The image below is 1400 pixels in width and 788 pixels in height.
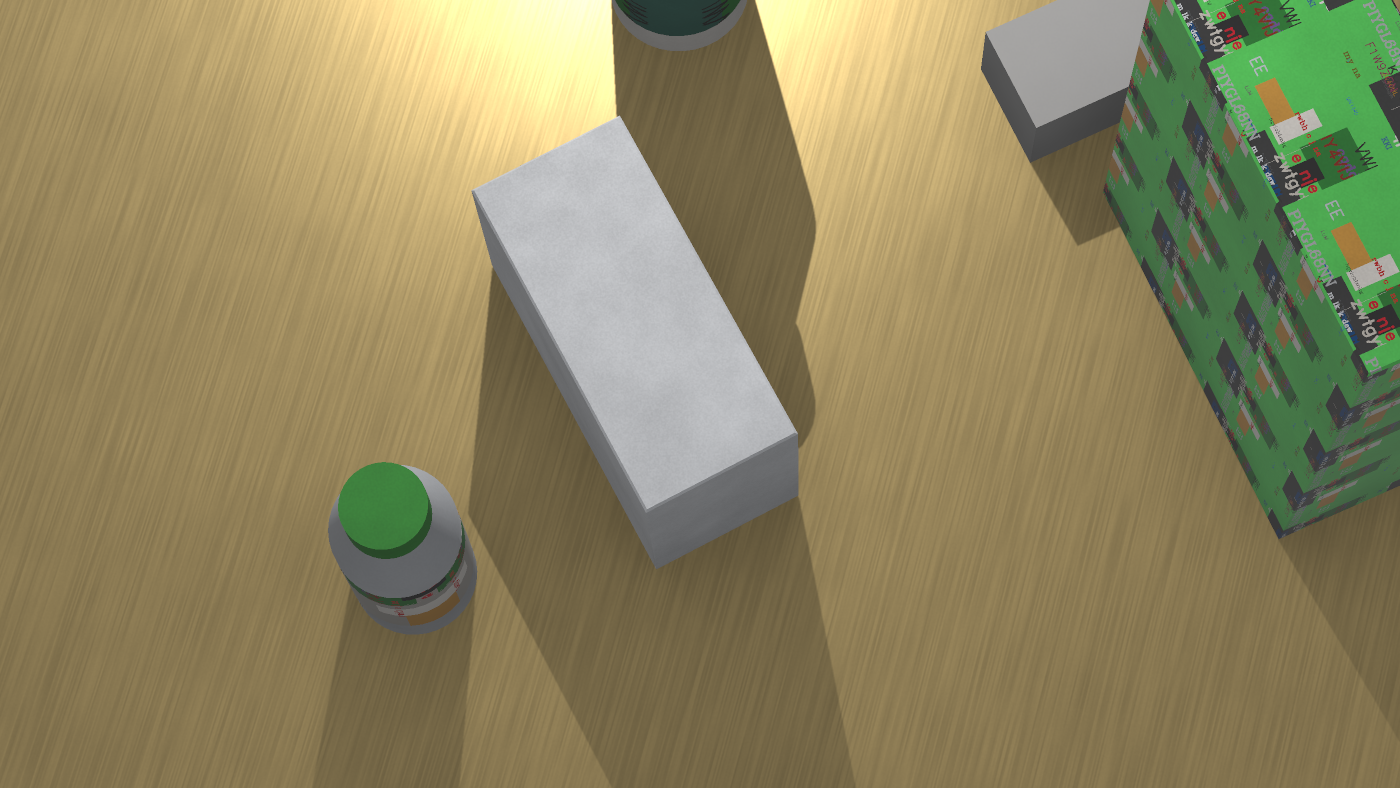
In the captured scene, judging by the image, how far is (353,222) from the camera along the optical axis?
4.151ft

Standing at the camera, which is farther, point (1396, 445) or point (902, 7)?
point (902, 7)

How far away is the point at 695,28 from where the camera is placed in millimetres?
1261

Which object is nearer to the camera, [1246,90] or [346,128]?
[1246,90]

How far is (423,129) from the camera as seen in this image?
4.182 feet

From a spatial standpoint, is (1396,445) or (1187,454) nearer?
(1396,445)

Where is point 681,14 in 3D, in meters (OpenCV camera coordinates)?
(-0.007, -0.138, 1.247)

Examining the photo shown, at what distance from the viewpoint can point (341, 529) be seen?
1.150m

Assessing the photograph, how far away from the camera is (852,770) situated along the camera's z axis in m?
1.202

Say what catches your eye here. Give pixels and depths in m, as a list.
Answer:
- bottle [403, 548]: 1.134 m

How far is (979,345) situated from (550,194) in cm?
17.5

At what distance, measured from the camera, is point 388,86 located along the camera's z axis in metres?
1.280

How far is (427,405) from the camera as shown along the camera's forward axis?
1244mm

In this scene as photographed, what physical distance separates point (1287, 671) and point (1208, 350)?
0.383 feet

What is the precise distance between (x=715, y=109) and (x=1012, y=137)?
11.1 centimetres

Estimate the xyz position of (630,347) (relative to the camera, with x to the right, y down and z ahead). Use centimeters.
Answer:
(-2.4, -1.6, 116.2)

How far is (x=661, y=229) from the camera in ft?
3.849

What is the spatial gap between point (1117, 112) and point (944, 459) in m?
0.144
